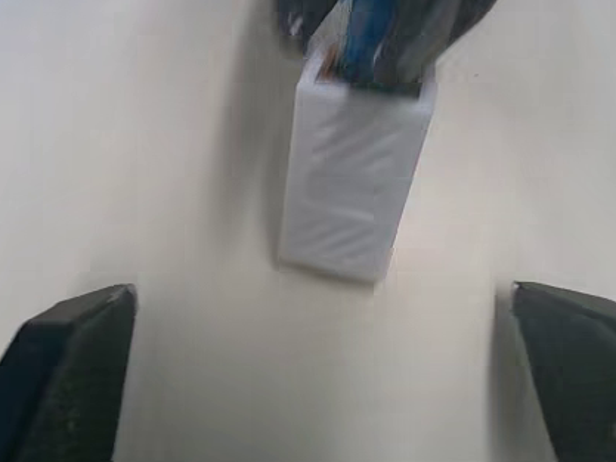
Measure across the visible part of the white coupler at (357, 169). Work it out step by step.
Physical size ≈ 2.0 cm
Endpoints: (288, 159), (412, 178)
Size in pixels = √((412 − 288)² + (178 − 159)²) = 125 px
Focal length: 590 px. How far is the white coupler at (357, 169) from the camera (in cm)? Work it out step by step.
Depth = focal length × physical size / size in pixels = 590 × 2.0 / 125 = 9.4 cm
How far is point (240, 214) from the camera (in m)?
0.12
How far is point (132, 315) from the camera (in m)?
0.09
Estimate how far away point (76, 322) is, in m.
0.07
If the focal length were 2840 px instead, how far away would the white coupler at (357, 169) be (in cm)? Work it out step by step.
Depth = focal length × physical size / size in pixels = 2840 × 2.0 / 125 = 45.4 cm
